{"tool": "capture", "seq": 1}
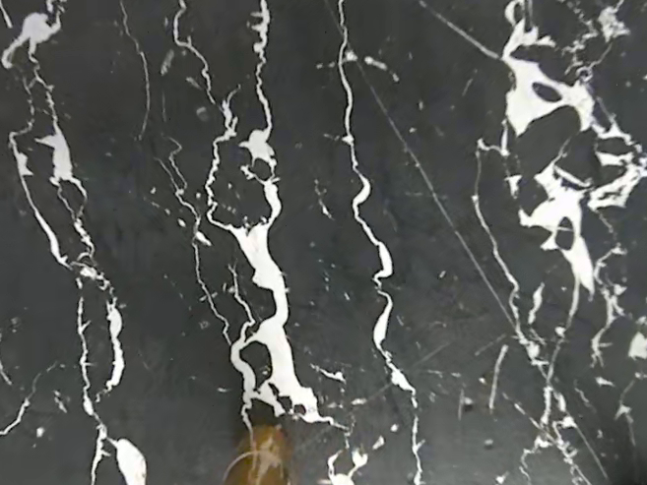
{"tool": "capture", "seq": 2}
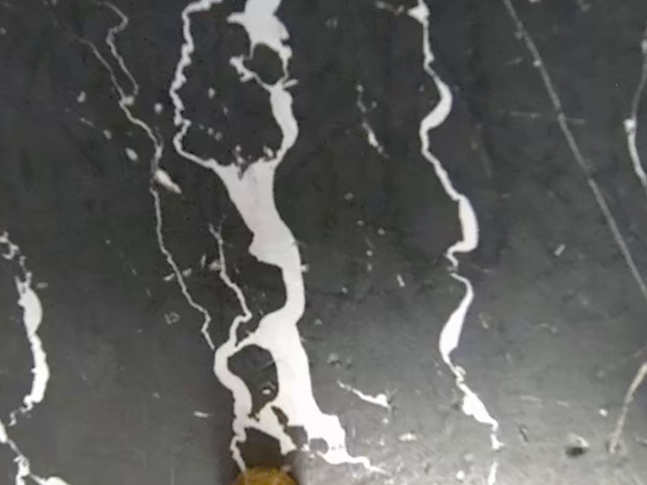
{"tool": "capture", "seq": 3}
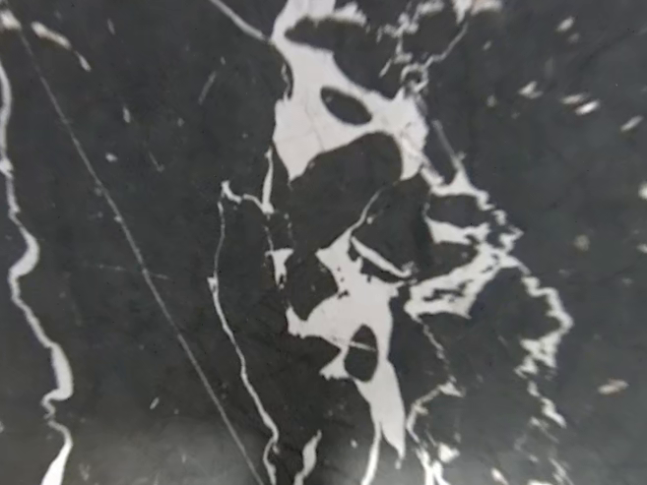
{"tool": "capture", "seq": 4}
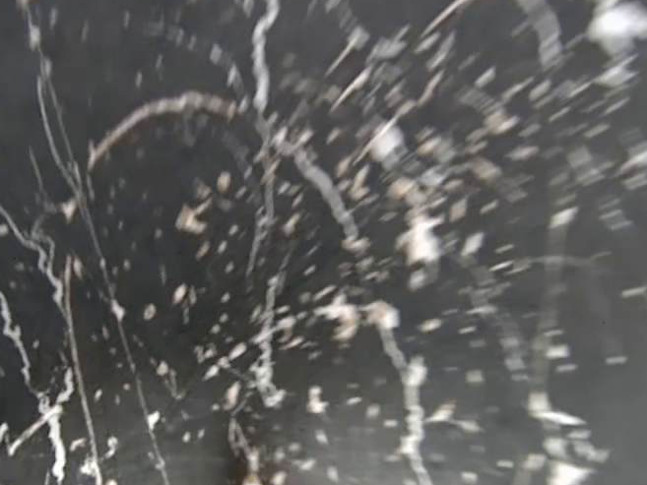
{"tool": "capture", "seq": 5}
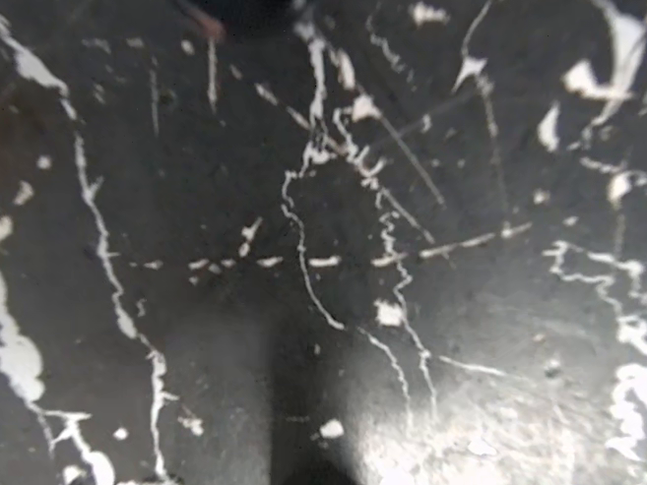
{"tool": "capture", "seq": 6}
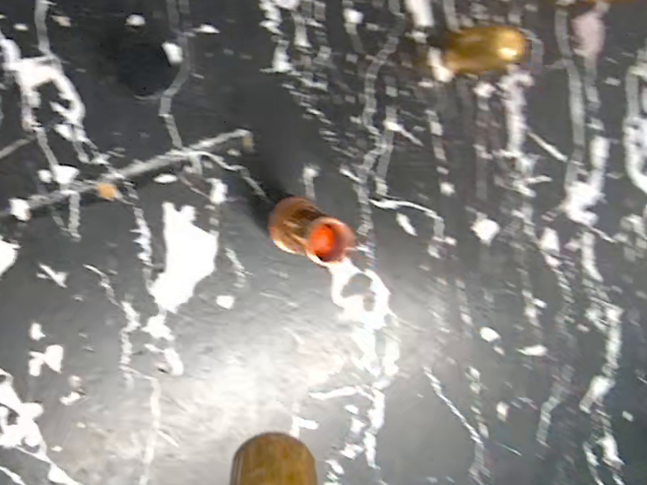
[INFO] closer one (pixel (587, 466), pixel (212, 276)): pixel (212, 276)
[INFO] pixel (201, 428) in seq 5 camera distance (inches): 4.9
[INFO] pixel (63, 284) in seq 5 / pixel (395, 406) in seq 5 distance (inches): 2.6
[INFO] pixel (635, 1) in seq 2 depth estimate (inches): 4.9
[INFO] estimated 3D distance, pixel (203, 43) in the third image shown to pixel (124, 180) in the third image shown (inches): 1.1
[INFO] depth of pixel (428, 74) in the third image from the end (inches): 5.8
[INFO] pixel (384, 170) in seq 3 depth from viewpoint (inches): 4.8
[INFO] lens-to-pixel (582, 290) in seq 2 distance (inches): 5.3
